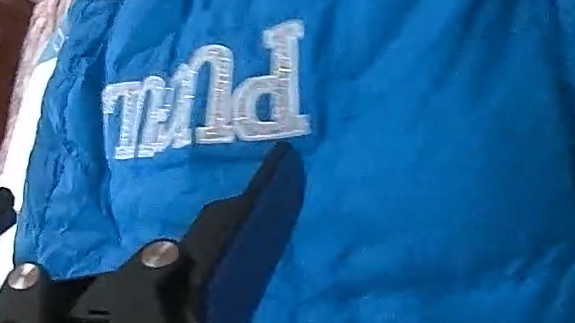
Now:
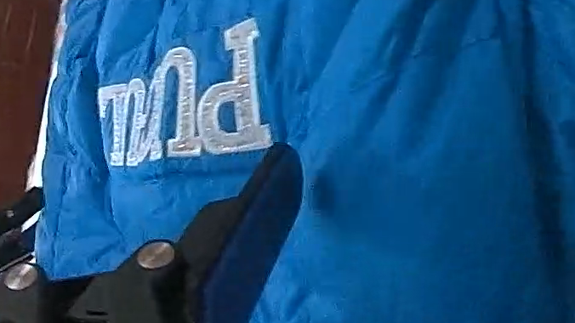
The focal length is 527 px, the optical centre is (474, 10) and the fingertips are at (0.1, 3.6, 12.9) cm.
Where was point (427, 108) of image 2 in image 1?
[485, 88]
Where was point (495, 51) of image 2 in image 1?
[537, 45]
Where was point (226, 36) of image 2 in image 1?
[266, 35]
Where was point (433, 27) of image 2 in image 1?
[485, 24]
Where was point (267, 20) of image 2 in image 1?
[313, 22]
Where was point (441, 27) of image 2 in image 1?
[495, 26]
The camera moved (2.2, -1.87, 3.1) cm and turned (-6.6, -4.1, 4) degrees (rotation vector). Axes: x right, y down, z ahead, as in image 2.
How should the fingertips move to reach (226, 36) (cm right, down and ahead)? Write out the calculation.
Same point in image 1: (266, 35)
Lens distortion: significant, but it mostly cancels in the depth
With the camera's turn undone = (266, 35) rotated by (6.6, 4.1, -4) degrees = (309, -13)
Shift in x = 309 - 226 = 83 px
Pixels from centre = 309 - 474 = -165 px
Depth = (focal length × move right - pixels from centre × move ahead) / shift = (527 × 2.2 - (-165) × 3.1) / 83 = (1159.4 - (-511.5)) / 83 = 1670.9 / 83 = 20.1 cm
Right of the camera ≈ -10.3 cm
Down from the camera ≈ 1.1 cm
From the fingertips = (right, down, depth) - fingertips = (-10.3, 1.1, 20.1) - (0.1, 3.6, 12.9) = (-10.4, -2.5, 7.2) cm
Between the fingers? no
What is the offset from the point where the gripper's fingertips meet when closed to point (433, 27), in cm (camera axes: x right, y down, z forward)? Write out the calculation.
Same point in image 1: (485, 24)
Lens distortion: small
With the camera's turn undone = (485, 24) rotated by (6.6, 4.1, -4) degrees = (522, -39)
Shift in x = 522 - 433 = 89 px
Pixels from centre = 522 - 474 = 48 px
Depth = (focal length × move right - pixels from centre × move ahead) / shift = (527 × 2.2 - 48 × 3.1) / 89 = (1159.4 - 148.8) / 89 = 1010.6 / 89 = 11.4 cm
Right of the camera = (x - centre x) × depth / focal length = (433 - 474) × 11.4 / 527 = -0.9 cm
Down from the camera = (y - centre y) × depth / focal length = (27 - 10) × 11.4 / 527 = 0.4 cm
From the fingertips = (right, down, depth) - fingertips = (-0.9, 0.4, 11.4) - (0.1, 3.6, 12.9) = (-1.0, -3.2, -1.5) cm
Between the fingers? no
